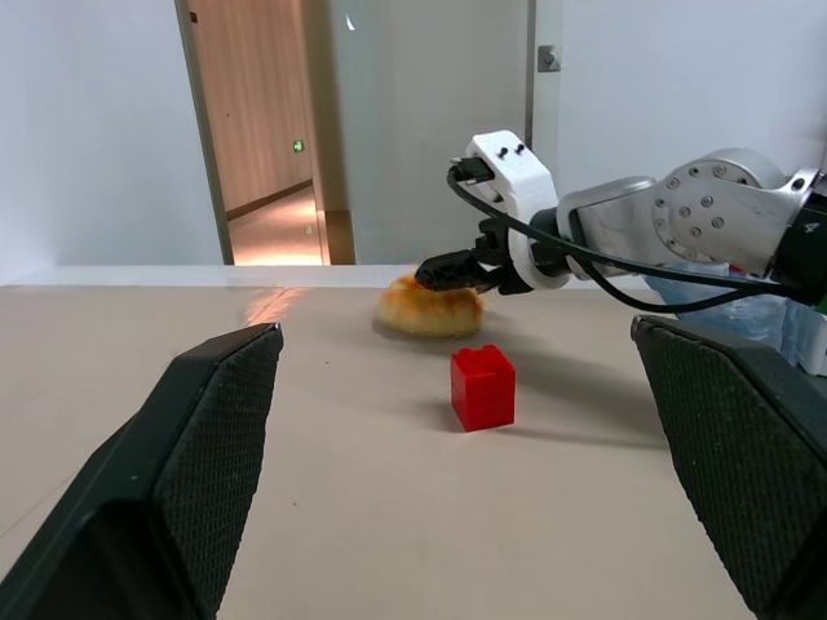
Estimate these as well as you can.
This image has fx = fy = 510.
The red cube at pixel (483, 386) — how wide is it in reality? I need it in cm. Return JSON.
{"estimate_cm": 4}
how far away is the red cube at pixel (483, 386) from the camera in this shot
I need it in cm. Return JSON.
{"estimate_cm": 29}
